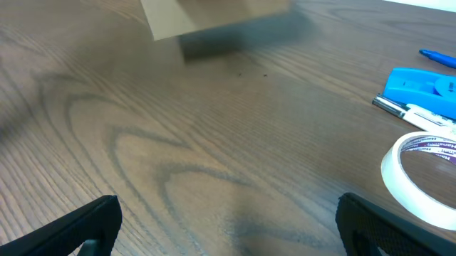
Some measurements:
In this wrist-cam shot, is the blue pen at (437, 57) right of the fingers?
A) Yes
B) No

A)

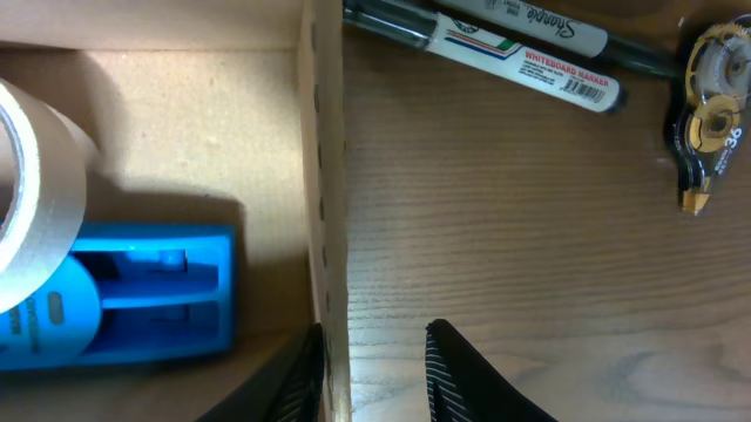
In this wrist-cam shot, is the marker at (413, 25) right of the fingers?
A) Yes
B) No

A)

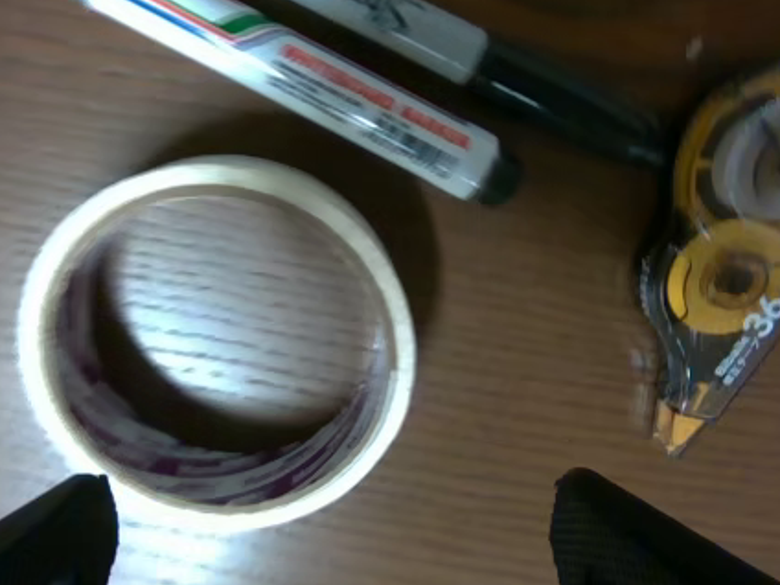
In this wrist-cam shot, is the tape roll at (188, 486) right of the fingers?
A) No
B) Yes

A)

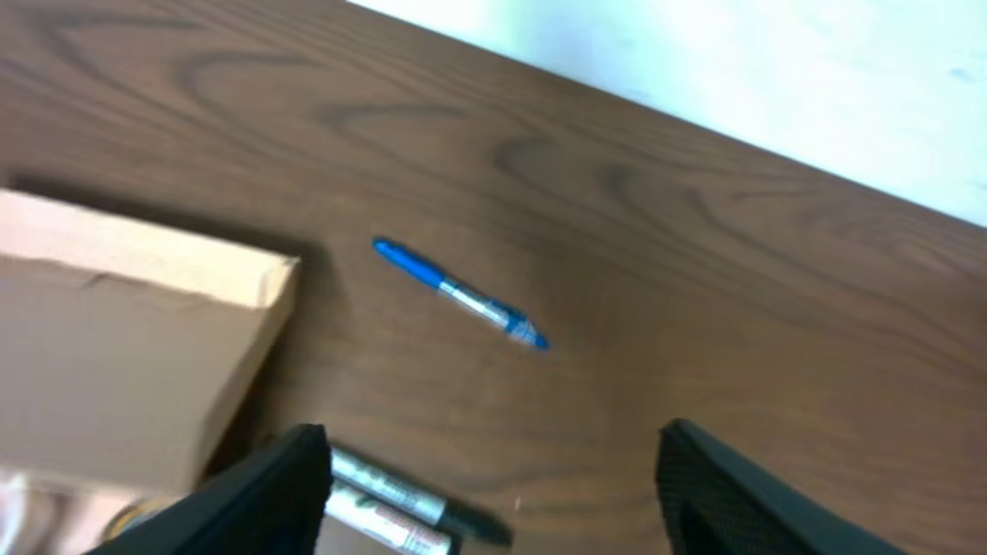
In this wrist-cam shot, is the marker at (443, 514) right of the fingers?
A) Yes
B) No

B)

